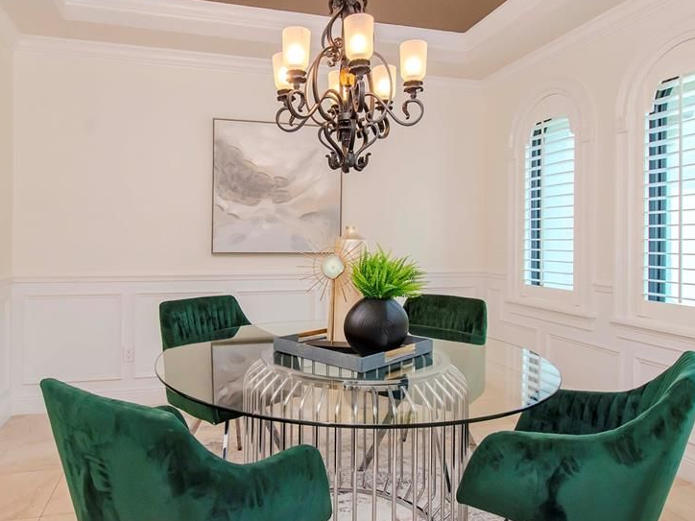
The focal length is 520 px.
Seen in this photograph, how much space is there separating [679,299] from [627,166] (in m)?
0.82

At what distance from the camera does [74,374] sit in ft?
11.9

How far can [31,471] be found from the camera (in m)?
2.68

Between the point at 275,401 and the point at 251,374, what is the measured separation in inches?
11.4

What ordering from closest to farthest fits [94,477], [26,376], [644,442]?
[94,477]
[644,442]
[26,376]

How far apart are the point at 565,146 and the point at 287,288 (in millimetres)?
2265

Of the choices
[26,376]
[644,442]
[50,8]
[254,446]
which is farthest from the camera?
[26,376]

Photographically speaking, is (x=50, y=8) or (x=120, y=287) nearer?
(x=50, y=8)

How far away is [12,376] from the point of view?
343 cm

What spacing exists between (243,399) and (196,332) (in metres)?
1.37

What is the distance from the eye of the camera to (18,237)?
11.4ft

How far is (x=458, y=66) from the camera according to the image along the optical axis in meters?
4.21

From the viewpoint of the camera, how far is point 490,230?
4625 mm

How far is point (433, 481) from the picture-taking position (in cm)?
208

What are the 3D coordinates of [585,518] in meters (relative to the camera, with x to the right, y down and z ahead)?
(0.67, 0.73, 1.58)

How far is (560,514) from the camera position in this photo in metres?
1.59

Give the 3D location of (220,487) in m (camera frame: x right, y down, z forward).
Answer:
(-0.31, 0.55, 1.27)

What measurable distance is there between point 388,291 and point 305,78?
936 mm

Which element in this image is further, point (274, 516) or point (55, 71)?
point (55, 71)

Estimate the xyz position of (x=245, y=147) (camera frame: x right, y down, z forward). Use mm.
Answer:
(-788, -869, 3914)

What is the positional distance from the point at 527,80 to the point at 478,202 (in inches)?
42.9

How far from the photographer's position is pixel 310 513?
58.0 inches

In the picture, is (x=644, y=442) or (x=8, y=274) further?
(x=8, y=274)
